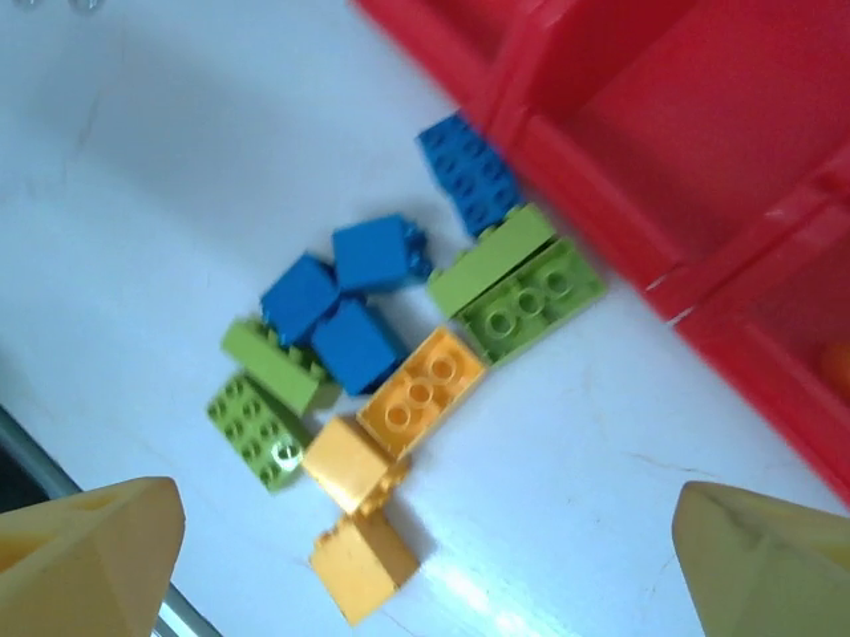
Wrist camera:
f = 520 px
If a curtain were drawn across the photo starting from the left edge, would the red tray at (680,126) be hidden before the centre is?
No.
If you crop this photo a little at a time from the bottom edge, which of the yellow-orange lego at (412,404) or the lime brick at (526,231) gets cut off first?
The yellow-orange lego.
